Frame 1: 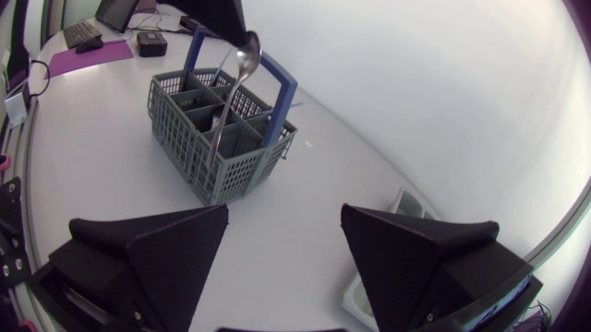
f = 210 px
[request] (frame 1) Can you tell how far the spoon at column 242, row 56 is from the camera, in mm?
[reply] around 155 millimeters
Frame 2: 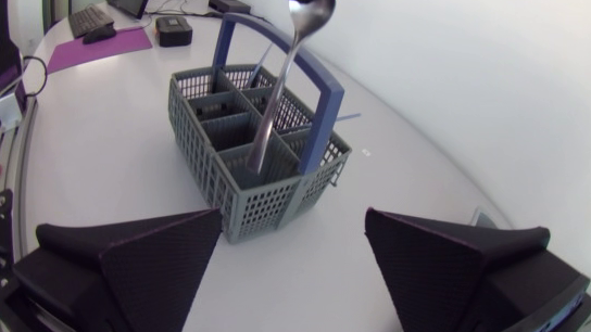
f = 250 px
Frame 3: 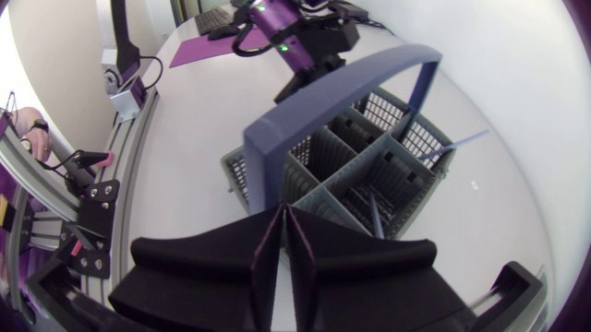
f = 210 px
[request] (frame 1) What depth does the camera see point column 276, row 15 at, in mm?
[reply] around 768 millimeters
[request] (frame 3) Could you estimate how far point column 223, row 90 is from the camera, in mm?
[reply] around 449 millimeters
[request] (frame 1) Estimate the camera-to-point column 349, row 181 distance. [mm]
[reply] around 494 millimeters
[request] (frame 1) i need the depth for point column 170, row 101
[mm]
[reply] around 248 millimeters
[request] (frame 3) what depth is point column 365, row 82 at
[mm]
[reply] around 89 millimeters
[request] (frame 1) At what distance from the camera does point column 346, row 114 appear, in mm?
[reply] around 738 millimeters
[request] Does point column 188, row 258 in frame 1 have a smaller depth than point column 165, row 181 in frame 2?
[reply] yes
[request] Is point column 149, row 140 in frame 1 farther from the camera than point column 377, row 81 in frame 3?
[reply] yes
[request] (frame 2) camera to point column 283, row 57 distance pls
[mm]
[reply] around 715 millimeters
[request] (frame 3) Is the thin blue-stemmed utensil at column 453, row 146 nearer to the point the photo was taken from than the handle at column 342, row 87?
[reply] no
